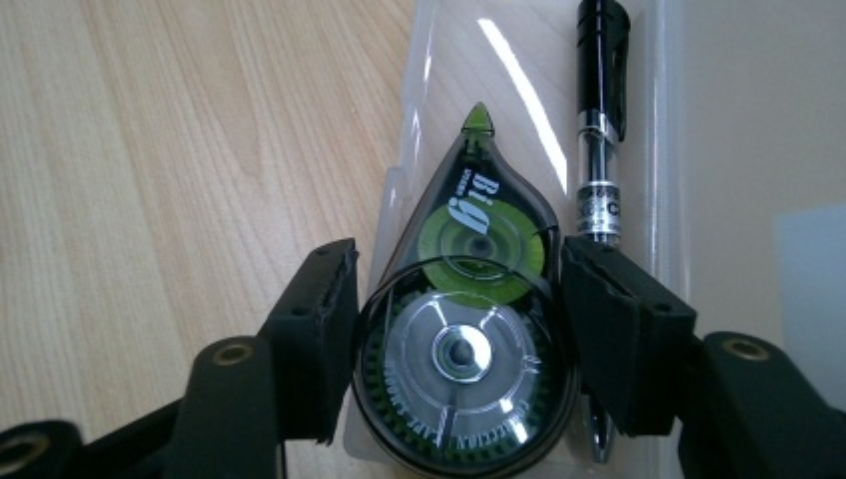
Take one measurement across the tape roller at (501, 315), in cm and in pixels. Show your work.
True size ≈ 4.1 cm
Opposite edges: (392, 258), (574, 353)
Size in the image = √((574 - 392)² + (353 - 258)²) = 205 px
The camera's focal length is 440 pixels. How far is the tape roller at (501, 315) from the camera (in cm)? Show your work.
Distance = focal length · true size / size in the image = 440 · 4.1 / 205 = 8.8 cm
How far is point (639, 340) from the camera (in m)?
0.068
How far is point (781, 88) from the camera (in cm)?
14.0
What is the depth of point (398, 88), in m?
0.149
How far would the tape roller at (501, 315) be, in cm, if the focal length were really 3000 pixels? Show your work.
Distance = focal length · true size / size in the image = 3000 · 4.1 / 205 = 60.0 cm
